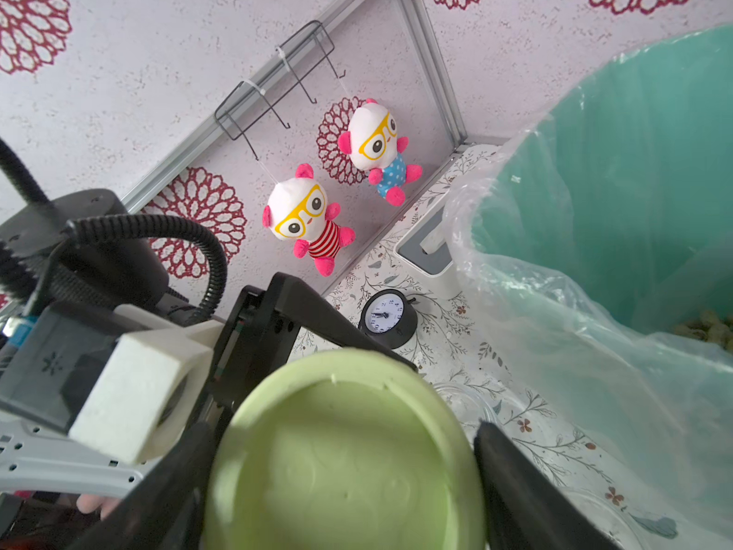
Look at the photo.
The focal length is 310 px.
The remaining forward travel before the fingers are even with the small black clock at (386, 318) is 359 mm.
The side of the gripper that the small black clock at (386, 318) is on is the right.
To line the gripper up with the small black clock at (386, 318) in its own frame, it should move 65 mm to the right and 211 mm down.
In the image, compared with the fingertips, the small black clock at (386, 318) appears higher.
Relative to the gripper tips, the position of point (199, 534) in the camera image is lower.
